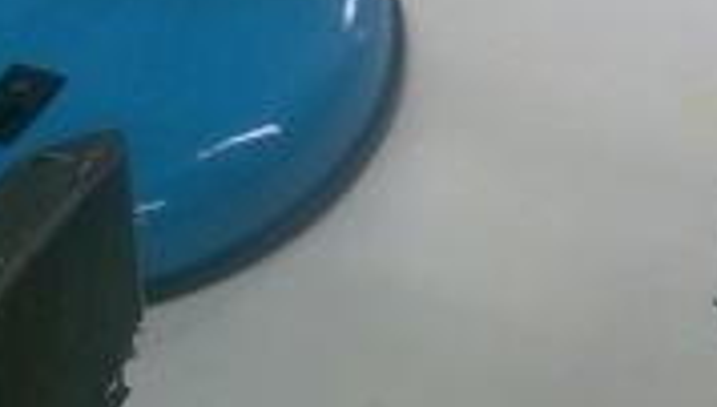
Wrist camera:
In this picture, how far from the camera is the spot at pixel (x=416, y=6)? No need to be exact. About 0.23 m
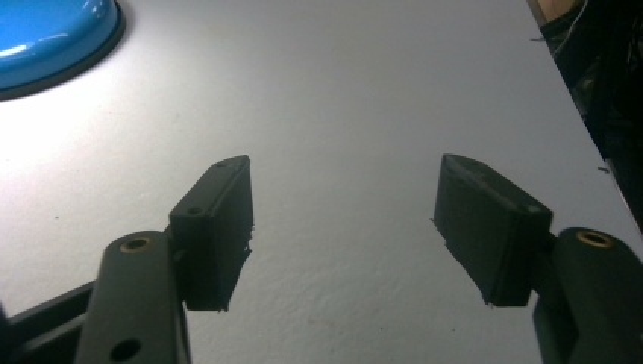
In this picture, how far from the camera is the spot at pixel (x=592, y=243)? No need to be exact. About 0.07 m
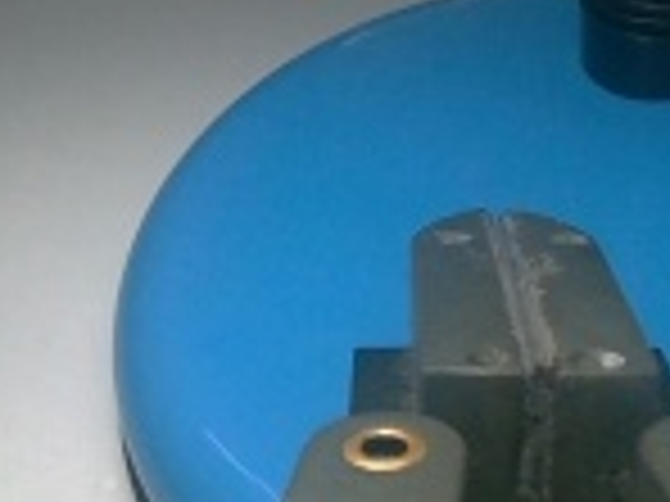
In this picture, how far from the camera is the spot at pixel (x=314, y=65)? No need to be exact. About 0.17 m
